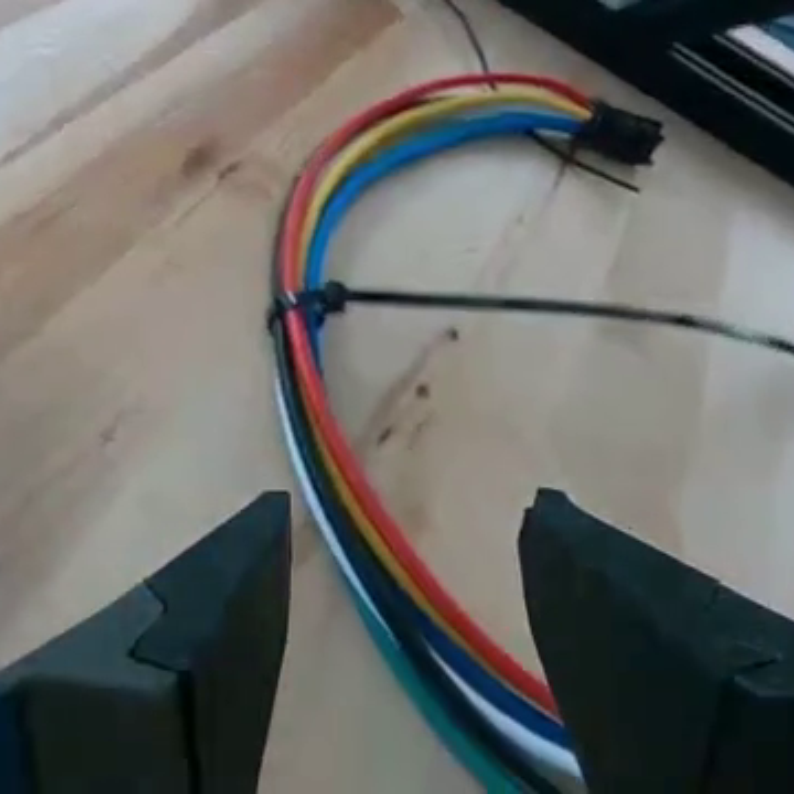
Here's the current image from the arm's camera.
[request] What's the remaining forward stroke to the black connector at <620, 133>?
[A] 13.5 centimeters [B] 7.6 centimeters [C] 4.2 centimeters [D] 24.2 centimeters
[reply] D
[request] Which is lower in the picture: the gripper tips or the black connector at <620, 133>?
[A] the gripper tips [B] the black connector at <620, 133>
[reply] A
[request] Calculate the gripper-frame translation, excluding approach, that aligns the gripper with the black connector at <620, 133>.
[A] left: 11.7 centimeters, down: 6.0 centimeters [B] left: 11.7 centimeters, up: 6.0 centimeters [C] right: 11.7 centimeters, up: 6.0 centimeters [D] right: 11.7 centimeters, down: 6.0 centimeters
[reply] C
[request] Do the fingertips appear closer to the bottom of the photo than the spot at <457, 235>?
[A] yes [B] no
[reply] A
